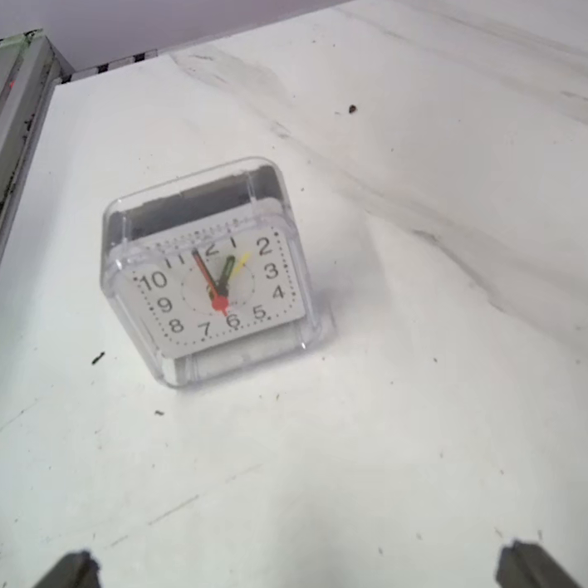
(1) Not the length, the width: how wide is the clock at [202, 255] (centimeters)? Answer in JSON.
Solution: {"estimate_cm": 5.9}
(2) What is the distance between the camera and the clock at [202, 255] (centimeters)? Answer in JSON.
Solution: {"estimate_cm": 16.8}
